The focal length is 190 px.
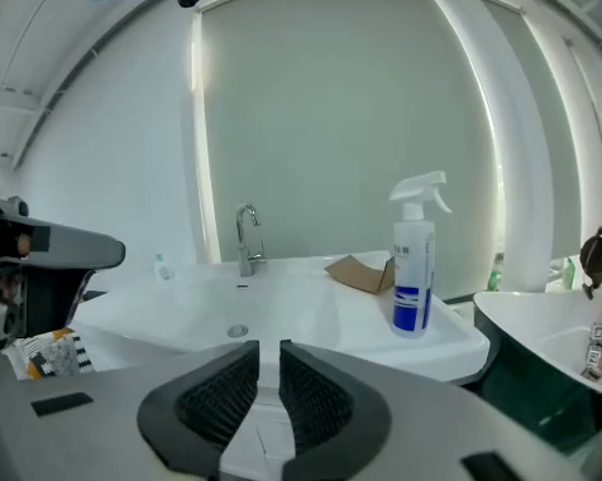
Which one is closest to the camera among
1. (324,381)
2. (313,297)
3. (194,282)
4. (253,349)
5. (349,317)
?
(324,381)

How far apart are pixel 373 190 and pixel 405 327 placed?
67.7 cm

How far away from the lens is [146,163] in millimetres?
712

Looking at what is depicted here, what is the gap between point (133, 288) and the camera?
54.4cm

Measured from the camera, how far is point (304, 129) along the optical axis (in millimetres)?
805

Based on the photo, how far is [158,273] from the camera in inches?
25.51

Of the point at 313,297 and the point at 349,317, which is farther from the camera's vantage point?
the point at 313,297

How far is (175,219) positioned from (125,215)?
37.4cm

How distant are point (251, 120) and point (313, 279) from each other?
0.793 meters

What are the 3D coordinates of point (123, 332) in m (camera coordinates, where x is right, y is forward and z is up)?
(-0.353, 0.253, -0.189)

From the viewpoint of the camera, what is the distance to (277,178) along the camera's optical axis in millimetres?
846

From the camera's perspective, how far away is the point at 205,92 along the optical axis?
31.49 inches

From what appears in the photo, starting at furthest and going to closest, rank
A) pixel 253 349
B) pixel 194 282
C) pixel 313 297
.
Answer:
pixel 194 282
pixel 313 297
pixel 253 349

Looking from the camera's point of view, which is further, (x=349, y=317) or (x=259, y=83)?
(x=259, y=83)

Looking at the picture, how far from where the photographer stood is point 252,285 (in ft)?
1.977

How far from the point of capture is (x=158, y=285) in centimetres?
58.7

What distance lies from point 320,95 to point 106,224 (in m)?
1.384

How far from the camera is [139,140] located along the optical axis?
700 millimetres

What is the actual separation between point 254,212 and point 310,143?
481mm

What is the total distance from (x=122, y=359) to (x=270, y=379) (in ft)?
1.220

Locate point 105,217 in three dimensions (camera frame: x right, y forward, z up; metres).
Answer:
(-1.160, 0.770, 0.154)

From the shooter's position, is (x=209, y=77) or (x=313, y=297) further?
(x=209, y=77)

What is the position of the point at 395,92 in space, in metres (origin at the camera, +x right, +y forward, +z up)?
(0.470, 0.748, 0.698)
